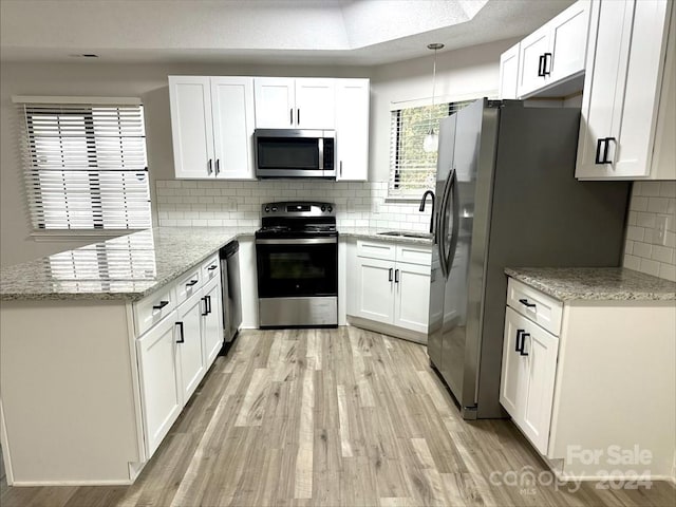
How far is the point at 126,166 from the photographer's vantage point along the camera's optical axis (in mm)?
4039

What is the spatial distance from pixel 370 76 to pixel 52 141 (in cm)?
322

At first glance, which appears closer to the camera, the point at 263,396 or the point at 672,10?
the point at 672,10

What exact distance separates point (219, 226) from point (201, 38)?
172cm

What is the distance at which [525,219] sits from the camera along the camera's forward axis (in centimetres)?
215

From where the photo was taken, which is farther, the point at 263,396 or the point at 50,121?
the point at 50,121

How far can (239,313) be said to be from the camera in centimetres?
364

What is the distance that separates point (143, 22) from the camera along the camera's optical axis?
131 inches

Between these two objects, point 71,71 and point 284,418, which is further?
point 71,71

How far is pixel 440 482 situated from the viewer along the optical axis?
1873mm

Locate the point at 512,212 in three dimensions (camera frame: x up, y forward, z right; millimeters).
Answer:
(219, 2148, 941)

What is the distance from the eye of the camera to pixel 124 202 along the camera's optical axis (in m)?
4.10

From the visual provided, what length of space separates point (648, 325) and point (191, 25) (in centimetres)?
376

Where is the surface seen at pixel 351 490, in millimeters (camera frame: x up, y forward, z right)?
(-1082, 1821, 60)

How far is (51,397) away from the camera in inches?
68.9

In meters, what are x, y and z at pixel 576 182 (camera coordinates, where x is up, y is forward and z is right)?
(0.38, 2.11, 1.26)

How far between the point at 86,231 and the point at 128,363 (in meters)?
3.02

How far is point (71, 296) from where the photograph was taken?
1639 millimetres

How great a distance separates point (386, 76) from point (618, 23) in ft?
7.99

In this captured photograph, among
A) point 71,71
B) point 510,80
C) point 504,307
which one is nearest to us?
point 504,307

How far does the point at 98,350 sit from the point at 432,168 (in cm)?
316

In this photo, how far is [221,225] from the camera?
13.6 feet

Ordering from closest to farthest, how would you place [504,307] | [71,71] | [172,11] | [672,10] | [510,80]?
[672,10] → [504,307] → [510,80] → [172,11] → [71,71]
